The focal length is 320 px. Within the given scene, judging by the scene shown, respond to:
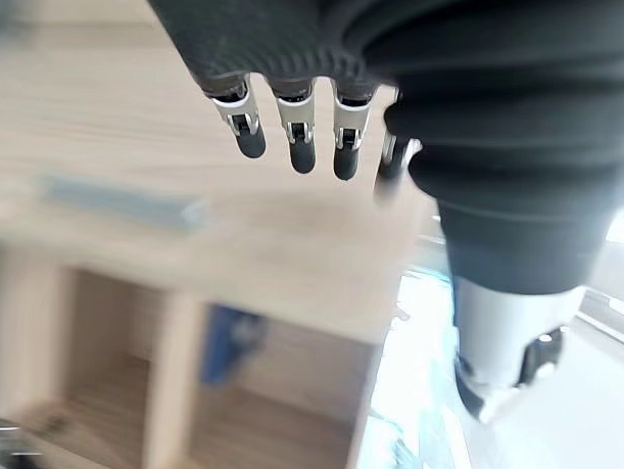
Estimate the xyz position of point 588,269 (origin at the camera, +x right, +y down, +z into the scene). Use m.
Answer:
(0.054, 0.007, 0.061)

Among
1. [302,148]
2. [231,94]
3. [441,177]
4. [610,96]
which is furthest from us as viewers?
[302,148]

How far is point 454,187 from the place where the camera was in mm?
60

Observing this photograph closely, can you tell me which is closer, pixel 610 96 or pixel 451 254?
pixel 610 96

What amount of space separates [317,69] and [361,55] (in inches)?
0.59

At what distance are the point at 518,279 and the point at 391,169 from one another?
0.11m

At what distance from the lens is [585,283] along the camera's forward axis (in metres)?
0.06

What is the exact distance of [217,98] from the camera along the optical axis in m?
0.13

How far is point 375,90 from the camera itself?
0.13 m

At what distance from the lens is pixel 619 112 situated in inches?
1.62

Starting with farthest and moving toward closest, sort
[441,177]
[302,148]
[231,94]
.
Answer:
1. [302,148]
2. [231,94]
3. [441,177]

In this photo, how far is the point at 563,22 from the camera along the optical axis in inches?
1.43

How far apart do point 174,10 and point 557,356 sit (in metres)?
0.12

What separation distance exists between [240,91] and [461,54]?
0.332 ft

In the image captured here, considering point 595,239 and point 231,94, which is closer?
point 595,239

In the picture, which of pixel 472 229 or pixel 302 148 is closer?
pixel 472 229

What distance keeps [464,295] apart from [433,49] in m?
0.06

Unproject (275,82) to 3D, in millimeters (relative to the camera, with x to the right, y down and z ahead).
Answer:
(-13, -53, 115)

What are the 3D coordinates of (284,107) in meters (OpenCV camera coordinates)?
(-0.012, -0.056, 0.146)

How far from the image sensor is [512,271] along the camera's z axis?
0.208 feet

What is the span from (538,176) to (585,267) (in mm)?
25

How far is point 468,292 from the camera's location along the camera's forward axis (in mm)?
75

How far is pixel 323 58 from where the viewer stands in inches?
2.60
